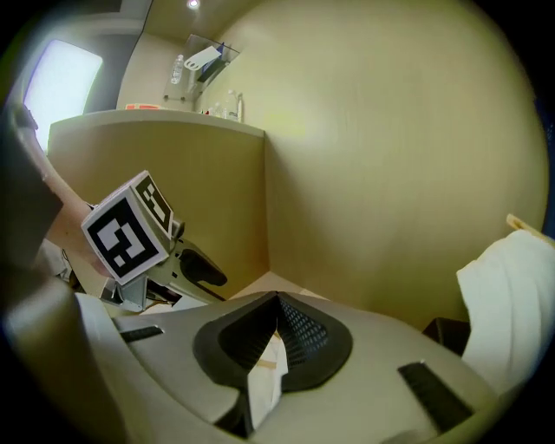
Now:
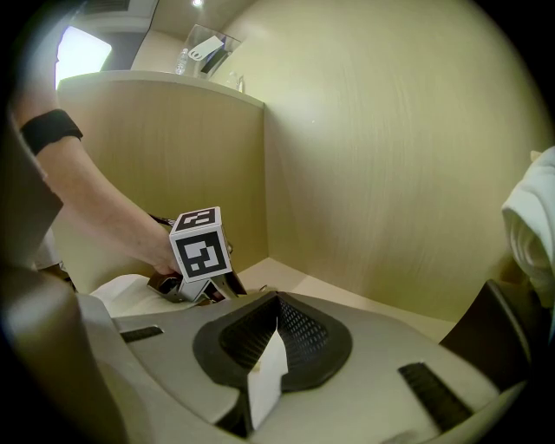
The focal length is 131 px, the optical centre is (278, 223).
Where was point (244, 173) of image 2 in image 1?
[247, 202]
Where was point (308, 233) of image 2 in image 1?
[305, 255]
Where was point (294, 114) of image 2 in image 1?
[294, 147]
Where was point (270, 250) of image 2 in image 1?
[270, 264]
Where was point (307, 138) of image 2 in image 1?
[306, 174]
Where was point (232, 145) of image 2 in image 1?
[236, 178]
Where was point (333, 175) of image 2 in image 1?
[328, 211]
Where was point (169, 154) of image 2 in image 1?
[180, 197]
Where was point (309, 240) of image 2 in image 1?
[305, 260]
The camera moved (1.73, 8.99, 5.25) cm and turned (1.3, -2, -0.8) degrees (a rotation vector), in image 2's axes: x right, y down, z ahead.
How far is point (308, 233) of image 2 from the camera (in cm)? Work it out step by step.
Match in image 1: (305, 255)
Lens distortion: small
With the camera's turn undone = (305, 255) rotated by (-1.3, 2, 0.8) degrees = (309, 259)
Shift in y = 259 − 233 = 26 px
Pixels from centre = 259 − 223 = 36 px
Depth = (focal length × move down − pixels from centre × move ahead) / shift = (131 × 8.99 − 36 × 5.25) / 26 = (1177.69 − 189) / 26 = 988.69 / 26 = 38.0 cm
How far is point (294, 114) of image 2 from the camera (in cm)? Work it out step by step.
Match in image 1: (294, 147)
Lens distortion: too large to triangulate
Depth by eye ≈ 30.0 cm
